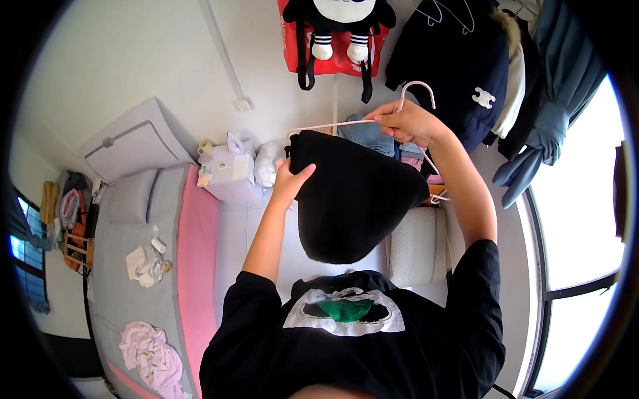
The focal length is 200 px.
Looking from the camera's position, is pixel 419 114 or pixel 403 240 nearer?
pixel 419 114

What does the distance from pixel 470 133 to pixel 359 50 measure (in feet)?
1.309

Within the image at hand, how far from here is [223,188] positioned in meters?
1.350

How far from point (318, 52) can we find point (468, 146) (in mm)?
522

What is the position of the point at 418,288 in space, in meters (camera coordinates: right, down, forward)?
(0.713, 0.689, 1.220)

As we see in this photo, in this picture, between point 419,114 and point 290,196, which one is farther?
point 290,196

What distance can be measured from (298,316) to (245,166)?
119.3cm

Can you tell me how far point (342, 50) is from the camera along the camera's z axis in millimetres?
491

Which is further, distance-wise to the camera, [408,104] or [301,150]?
[301,150]

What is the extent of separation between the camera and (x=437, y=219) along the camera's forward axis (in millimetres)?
1313

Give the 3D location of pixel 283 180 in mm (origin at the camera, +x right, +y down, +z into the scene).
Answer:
(-72, -23, 409)

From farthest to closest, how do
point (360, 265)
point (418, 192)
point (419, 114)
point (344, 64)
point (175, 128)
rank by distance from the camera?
point (360, 265) > point (175, 128) > point (344, 64) > point (418, 192) > point (419, 114)

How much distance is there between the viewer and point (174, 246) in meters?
1.035

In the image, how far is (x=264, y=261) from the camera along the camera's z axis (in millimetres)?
391

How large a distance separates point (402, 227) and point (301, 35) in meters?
1.280

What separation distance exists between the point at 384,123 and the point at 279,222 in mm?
277

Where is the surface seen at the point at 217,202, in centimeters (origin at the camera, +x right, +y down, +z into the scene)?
(-82.3, 8.1, 150.2)

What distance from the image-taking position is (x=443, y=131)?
0.857 ft

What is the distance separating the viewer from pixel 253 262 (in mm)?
386

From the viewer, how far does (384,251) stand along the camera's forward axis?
1409 mm

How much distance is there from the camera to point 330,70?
0.540 m

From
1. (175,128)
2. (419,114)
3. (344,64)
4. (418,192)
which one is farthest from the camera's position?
(175,128)

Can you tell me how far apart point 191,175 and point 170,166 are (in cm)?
26.8
